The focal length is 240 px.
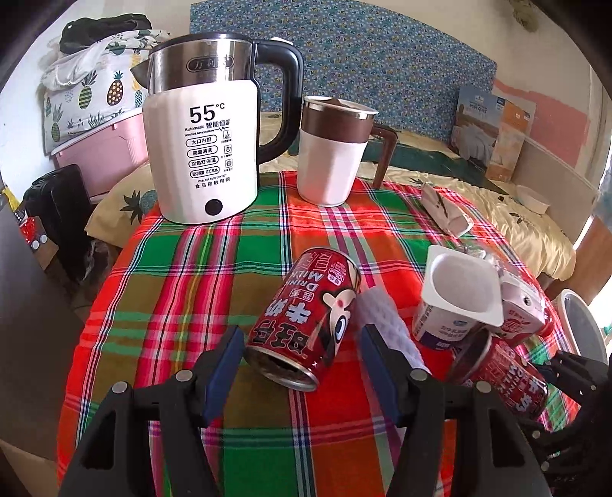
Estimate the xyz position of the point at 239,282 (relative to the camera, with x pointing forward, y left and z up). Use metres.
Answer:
(0.194, 0.054, -0.013)

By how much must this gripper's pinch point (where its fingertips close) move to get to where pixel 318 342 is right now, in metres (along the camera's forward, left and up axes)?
(-0.013, -0.008, -0.004)

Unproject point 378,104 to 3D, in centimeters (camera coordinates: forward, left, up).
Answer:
(109.2, -44.7, 96.5)

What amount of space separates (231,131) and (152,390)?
233mm

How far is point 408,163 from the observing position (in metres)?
0.788

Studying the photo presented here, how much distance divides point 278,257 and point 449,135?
1.646m

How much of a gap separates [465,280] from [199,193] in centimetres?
26.5

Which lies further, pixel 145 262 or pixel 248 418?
pixel 145 262

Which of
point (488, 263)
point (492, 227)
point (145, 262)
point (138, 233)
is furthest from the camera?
point (492, 227)

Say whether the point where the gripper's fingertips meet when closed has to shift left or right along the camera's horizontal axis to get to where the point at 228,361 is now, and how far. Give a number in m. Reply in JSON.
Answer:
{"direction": "left", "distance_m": 0.032}

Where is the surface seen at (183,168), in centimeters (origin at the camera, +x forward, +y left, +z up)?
(20.5, 12.4, 10.3)

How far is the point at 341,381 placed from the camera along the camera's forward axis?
5.63 inches

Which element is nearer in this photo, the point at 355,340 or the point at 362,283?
the point at 355,340

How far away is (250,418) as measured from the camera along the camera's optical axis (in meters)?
0.120

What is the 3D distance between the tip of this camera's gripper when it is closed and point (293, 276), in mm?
33

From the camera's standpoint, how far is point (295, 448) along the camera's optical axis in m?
0.109

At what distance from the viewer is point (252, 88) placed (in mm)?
203

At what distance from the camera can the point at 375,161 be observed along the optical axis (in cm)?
72.1

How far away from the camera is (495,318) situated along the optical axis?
4.28 inches

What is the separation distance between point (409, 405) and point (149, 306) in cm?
19.3

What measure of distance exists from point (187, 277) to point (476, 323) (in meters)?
0.233

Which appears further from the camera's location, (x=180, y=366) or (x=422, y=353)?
(x=422, y=353)

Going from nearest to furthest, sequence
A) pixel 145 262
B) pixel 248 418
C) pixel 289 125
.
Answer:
pixel 248 418 → pixel 145 262 → pixel 289 125

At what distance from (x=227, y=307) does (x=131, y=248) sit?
0.148 meters

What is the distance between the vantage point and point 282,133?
0.941ft

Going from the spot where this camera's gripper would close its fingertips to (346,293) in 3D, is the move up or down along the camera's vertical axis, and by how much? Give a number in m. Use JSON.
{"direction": "up", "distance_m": 0.019}

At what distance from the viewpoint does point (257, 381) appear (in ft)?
0.452
